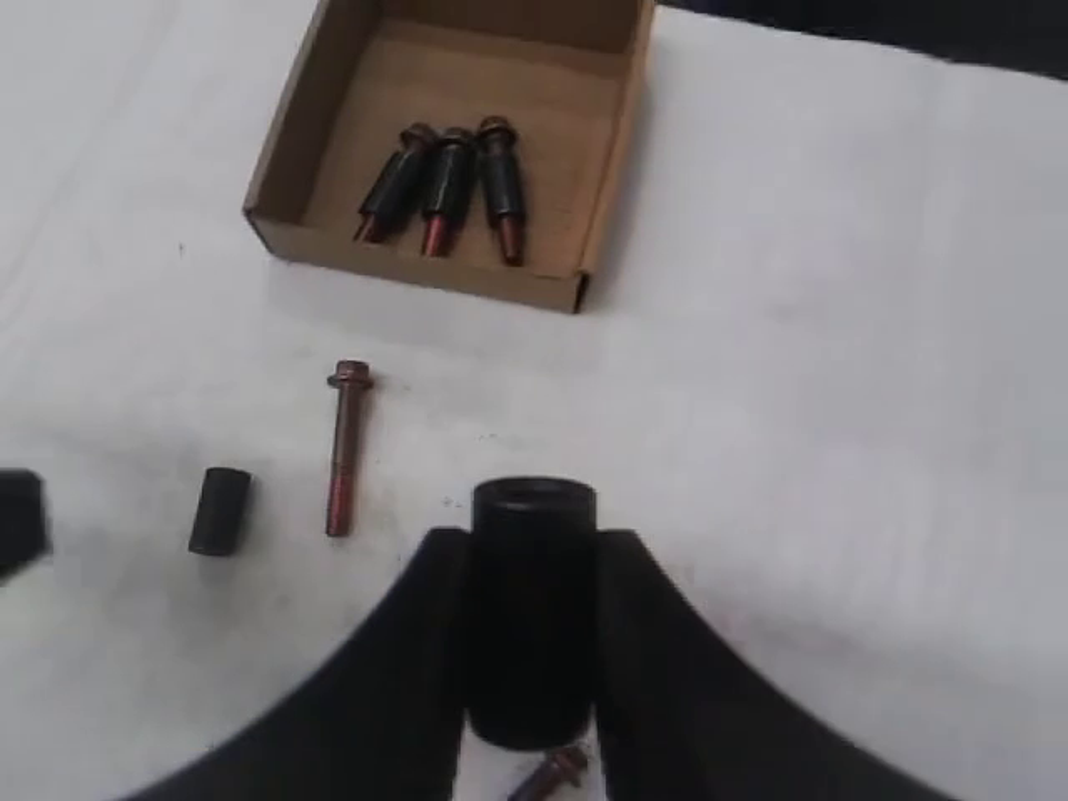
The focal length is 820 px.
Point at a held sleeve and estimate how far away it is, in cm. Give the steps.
Pixel: (531, 609)
Edge pixels: (526, 751), (530, 478)
Apparent size = sqrt((530 - 526)**2 + (751 - 478)**2) = 273 px
Actual size ~ 3.6 cm
Depth = focal length * actual size / apparent size = 820 * 3.6 / 273 = 10.8 cm
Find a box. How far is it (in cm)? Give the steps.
Pixel: (609, 167)
Edge pixels: (280, 95), (626, 160)
Apparent size = sqrt((626 - 280)**2 + (160 - 95)**2) = 352 px
Actual size ~ 15.9 cm
Depth = focal length * actual size / apparent size = 820 * 15.9 / 352 = 37.0 cm
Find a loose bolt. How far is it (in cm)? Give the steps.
Pixel: (342, 453)
Edge pixels: (348, 534), (350, 361)
Apparent size = sqrt((350 - 348)**2 + (534 - 361)**2) = 173 px
Actual size ~ 7.4 cm
Depth = focal length * actual size / apparent size = 820 * 7.4 / 173 = 35.1 cm
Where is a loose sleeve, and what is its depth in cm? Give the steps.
Pixel: (219, 513)
Edge pixels: (210, 554), (231, 467)
Apparent size = sqrt((231 - 210)**2 + (554 - 467)**2) = 89 px
Actual size ~ 3.5 cm
Depth = focal length * actual size / apparent size = 820 * 3.5 / 89 = 32.2 cm
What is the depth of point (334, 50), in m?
0.402
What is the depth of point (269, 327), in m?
0.378
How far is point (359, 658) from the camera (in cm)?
8.2
